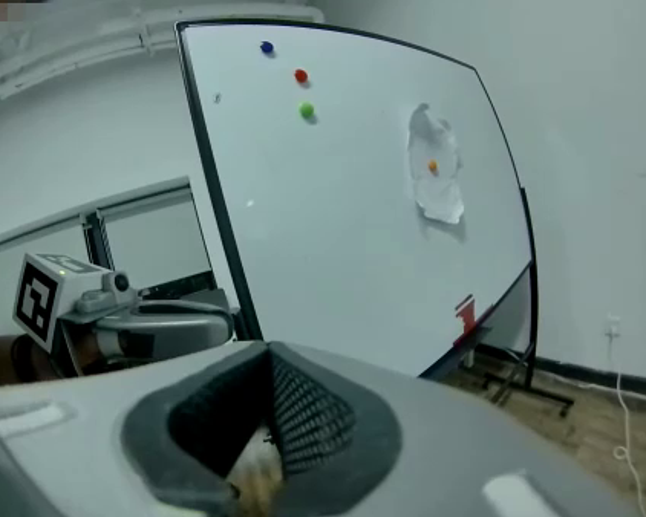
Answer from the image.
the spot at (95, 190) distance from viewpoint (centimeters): 108
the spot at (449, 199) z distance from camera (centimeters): 57
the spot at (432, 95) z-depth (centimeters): 58
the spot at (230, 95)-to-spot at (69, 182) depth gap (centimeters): 65
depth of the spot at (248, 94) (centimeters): 34
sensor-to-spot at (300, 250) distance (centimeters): 38
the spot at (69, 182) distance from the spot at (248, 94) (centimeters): 176
